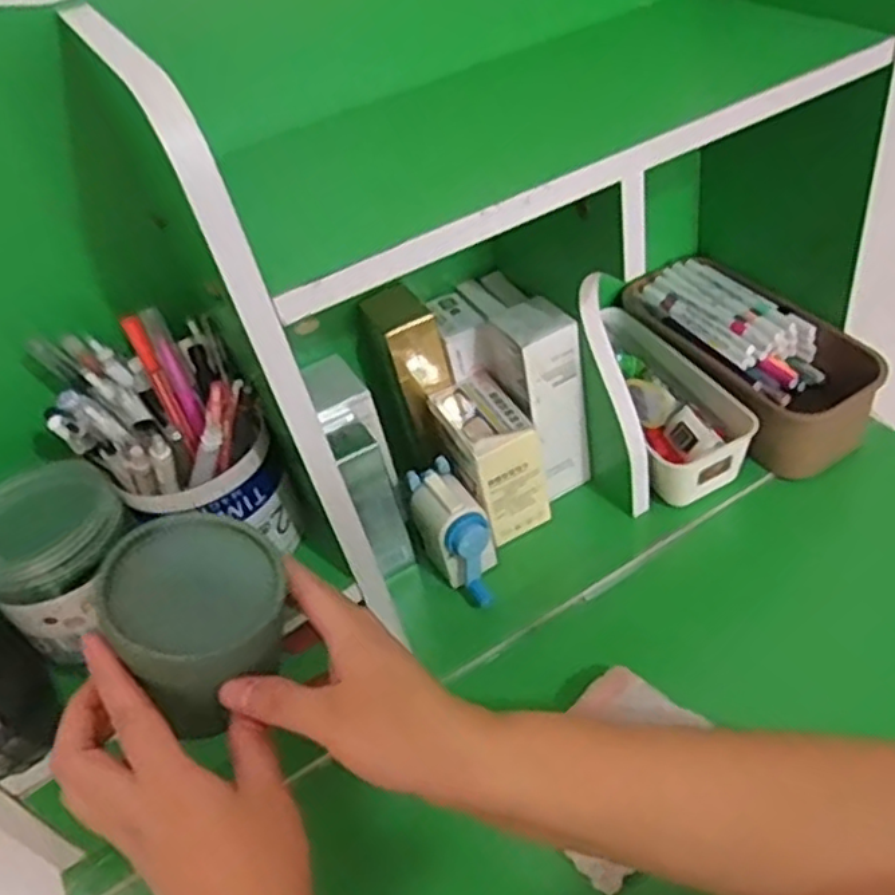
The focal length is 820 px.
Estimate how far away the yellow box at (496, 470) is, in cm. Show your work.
Edge pixels: (457, 383), (536, 528)
Actual span ≈ 13.2 cm
Span in pixels = √((536 − 457)² + (528 − 383)²) = 165 px
Distance from the camera = focal length × actual span ÷ span in pixels = 820 × 13.2 ÷ 165 = 65.6 cm
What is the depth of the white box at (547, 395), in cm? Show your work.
Edge pixels: (498, 311), (588, 480)
Actual span ≈ 15.1 cm
Span in pixels = √((588 − 498)² + (480 − 311)²) = 191 px
Distance from the camera = focal length × actual span ÷ span in pixels = 820 × 15.1 ÷ 191 = 64.8 cm
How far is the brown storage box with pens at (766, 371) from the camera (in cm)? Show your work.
Edge pixels: (620, 292), (865, 429)
Actual span ≈ 24.9 cm
Span in pixels = √((865 − 620)² + (429 − 292)²) = 281 px
Distance from the camera = focal length × actual span ÷ span in pixels = 820 × 24.9 ÷ 281 = 72.7 cm
